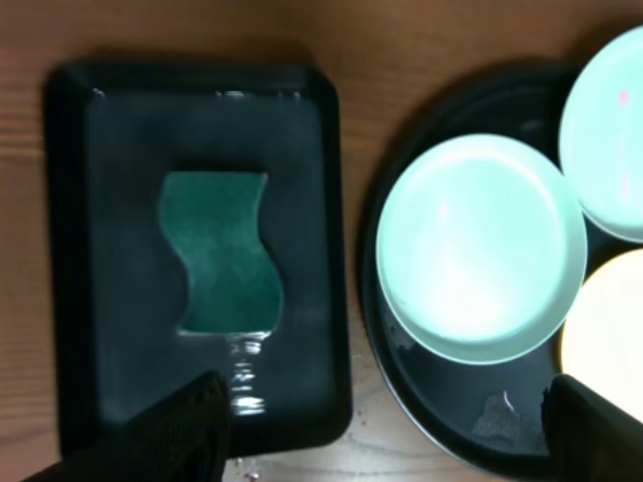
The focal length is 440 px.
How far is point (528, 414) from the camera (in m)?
0.383
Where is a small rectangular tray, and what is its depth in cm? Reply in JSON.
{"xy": [145, 119], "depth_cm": 31.6}
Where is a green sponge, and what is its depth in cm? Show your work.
Pixel: (210, 200)
Endpoints: (208, 173), (233, 332)
Apparent size = √((233 − 208)² + (332 − 173)²) = 161 px
Physical size ≈ 11.1 cm
Distance = focal length × physical size / apparent size = 440 × 11.1 / 161 = 30.3 cm
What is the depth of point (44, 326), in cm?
30.2
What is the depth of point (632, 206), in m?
0.399
